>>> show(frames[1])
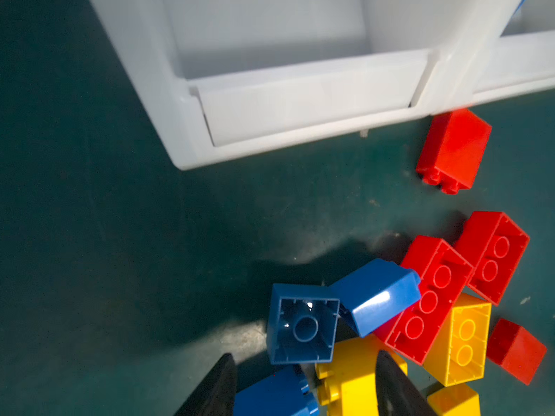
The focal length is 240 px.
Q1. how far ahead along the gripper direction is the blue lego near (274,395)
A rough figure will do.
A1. 1 centimetre

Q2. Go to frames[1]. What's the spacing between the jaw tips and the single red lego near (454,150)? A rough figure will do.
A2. 13 centimetres

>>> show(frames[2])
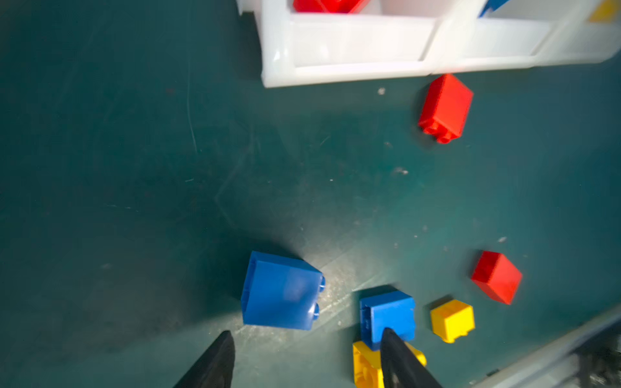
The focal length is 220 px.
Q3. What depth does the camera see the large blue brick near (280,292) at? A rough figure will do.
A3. 12 centimetres

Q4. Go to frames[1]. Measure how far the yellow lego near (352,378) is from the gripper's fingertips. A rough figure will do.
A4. 5 centimetres

